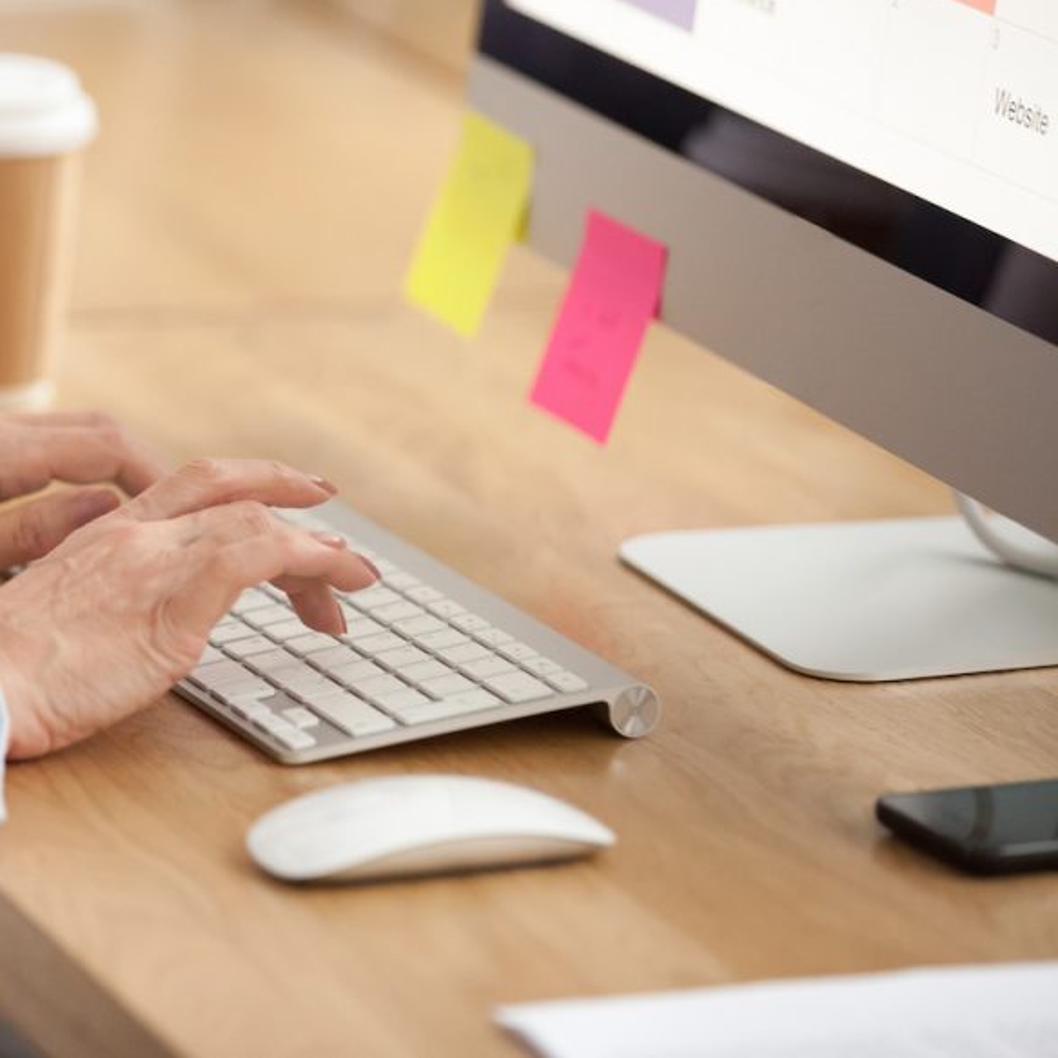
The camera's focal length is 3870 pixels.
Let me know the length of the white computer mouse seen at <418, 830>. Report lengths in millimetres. 106 mm
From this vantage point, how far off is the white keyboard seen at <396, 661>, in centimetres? 127 cm
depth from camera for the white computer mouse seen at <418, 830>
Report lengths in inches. 45 in
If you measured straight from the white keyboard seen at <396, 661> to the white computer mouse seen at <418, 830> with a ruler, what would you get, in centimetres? 13 cm
